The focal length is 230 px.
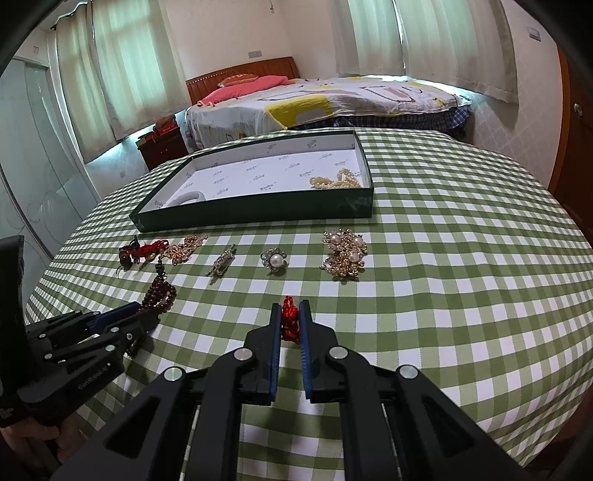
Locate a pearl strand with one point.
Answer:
(340, 183)

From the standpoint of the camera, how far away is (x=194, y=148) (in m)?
2.23

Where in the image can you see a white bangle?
[187, 198]

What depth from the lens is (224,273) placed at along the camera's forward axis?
0.671 feet

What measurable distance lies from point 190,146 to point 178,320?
2.59 m

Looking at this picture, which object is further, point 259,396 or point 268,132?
point 268,132

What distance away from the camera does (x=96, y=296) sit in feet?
0.72

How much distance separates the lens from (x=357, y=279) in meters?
0.17

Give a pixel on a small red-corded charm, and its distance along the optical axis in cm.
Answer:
(289, 322), 11.4 cm

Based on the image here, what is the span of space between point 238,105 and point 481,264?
35.33 inches

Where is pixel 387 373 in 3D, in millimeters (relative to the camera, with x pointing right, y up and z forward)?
(34, -41, 65)

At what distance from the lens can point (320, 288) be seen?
17.3 cm

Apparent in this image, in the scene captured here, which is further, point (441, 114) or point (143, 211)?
point (441, 114)

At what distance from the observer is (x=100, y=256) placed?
28.8cm

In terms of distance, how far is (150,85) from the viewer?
5.058ft

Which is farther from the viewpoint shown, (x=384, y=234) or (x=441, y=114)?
(x=441, y=114)

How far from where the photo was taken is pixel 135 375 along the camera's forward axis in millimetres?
137

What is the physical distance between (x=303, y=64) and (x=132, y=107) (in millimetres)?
2051

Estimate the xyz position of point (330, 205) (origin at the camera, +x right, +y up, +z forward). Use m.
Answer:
(0.041, 0.048, 0.217)

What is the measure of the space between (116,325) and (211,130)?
4.386 feet
